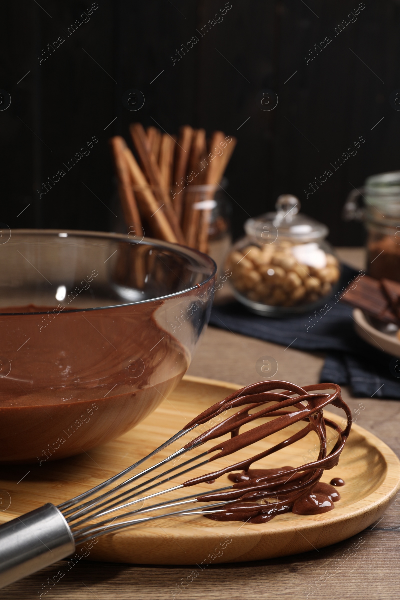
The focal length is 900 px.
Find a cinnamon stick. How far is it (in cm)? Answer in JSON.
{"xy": [155, 178], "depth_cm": 80.2}
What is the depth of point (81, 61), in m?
1.03
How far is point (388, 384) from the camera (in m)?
0.65
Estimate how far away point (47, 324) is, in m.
0.49
